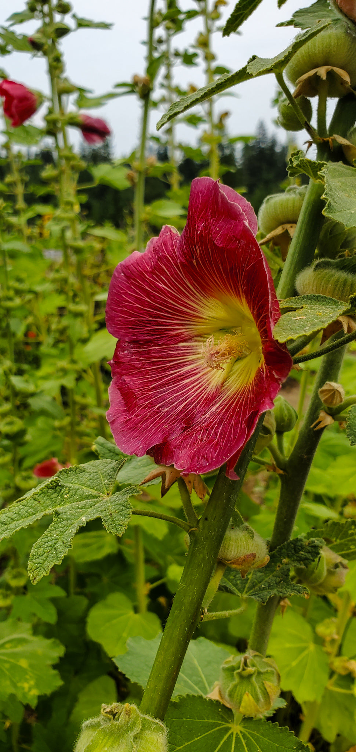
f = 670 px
1. How long would a straight line from the plant stalk seen at 195,585 to the point at 146,429 be, in centimeters? Leave out the unit.
5.1
2. How long would a straight line from the thick hairy stem seen at 294,489 to the round seed pod seen at 249,683 be, in centimeters? Leave out the unit.
7.2
3. How long would a straight line from the point at 348,240 to the point at 210,540 be, in centimeters? Leave out the unit.
10.9
4. From the viewpoint of this shot, is the plant stalk seen at 195,585 under 10 cm away?
No.
5. Looking at this photo, what's the depth of the round seed pod seen at 249,683, in centimeters? Leave out the unit.
23.2
6. Tell me the distance from the viewpoint to the thick hairy stem seen at 294,489. Give it in centimeters. Leave out the unit.
25.9
